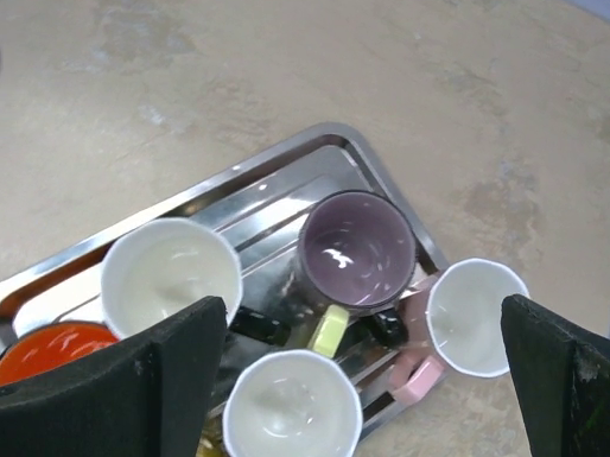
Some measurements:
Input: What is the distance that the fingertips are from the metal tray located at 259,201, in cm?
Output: approx 29.6 cm
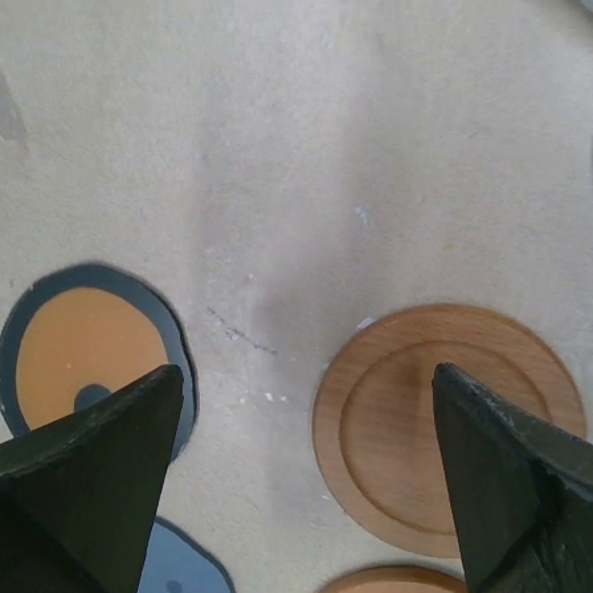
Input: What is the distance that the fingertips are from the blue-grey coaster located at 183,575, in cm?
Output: approx 11.7 cm
